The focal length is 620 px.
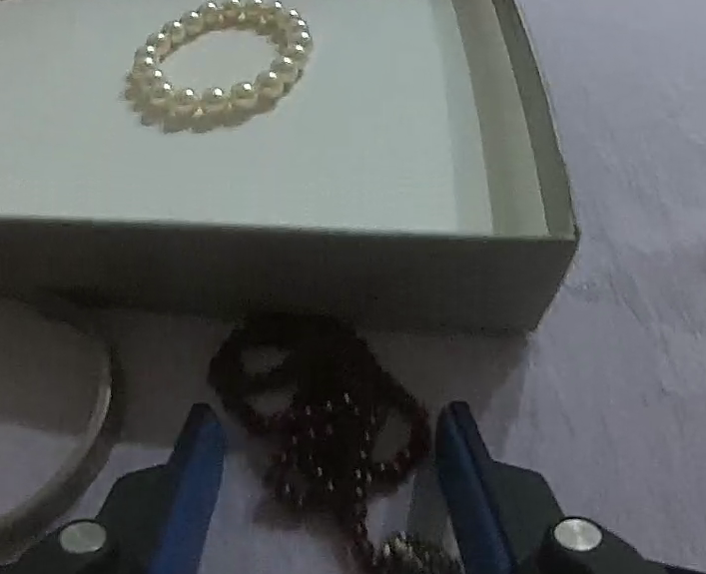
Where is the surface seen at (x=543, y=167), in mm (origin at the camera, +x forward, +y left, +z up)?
(140, -46, 28)

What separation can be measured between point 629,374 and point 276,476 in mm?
85

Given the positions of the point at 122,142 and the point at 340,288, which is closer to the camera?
the point at 340,288

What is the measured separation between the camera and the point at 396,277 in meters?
0.123

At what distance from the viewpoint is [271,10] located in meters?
0.217

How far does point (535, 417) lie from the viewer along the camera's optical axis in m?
0.130

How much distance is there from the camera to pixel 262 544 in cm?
11.2

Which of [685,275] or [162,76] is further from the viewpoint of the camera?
[162,76]

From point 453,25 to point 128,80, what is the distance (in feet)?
0.417

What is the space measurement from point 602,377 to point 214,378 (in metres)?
0.090

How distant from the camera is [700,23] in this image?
0.255 m

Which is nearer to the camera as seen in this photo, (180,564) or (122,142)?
(180,564)

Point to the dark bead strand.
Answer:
[335,420]

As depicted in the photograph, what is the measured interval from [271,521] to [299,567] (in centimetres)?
1.1

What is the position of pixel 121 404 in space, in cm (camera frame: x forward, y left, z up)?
(12.8, 5.1, -2.6)

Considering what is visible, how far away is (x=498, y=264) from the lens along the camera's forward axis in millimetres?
119

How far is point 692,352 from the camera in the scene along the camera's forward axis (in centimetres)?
14.0

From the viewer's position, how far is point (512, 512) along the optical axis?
3.42 inches
